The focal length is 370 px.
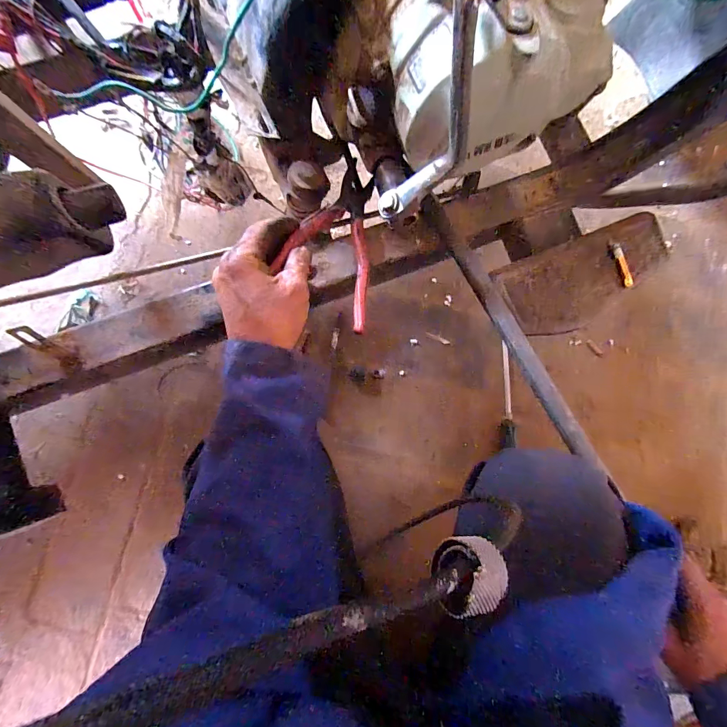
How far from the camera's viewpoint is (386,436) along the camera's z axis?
63.0cm

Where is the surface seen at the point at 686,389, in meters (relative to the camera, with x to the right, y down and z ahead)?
(0.611, 0.049, 0.696)

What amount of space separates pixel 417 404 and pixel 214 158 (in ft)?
1.572

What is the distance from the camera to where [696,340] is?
2.423 ft

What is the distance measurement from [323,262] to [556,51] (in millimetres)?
251

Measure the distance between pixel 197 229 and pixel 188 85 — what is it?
327 mm

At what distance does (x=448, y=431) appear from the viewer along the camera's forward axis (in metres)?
0.648

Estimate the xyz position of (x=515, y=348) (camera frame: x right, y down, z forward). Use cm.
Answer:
(15.2, -1.5, 36.9)

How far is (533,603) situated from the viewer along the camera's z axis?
0.987 feet

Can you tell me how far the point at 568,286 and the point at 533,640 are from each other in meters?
0.334

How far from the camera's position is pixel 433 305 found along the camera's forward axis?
67.4 cm

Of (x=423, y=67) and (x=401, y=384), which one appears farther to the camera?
(x=401, y=384)

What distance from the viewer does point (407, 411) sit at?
2.119 feet

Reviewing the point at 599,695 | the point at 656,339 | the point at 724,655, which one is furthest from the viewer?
the point at 656,339

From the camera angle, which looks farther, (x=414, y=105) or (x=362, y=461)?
(x=362, y=461)

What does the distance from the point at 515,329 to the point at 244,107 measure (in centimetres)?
32.3

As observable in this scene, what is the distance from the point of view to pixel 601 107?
75.6cm

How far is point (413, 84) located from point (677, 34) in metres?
0.536

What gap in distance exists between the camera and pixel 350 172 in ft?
1.333

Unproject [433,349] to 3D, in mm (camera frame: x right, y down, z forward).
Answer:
(126, -25, 659)

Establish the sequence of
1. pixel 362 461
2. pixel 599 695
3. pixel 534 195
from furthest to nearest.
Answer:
1. pixel 362 461
2. pixel 534 195
3. pixel 599 695

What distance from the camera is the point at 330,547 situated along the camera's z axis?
0.300 metres

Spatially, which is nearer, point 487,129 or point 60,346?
point 487,129
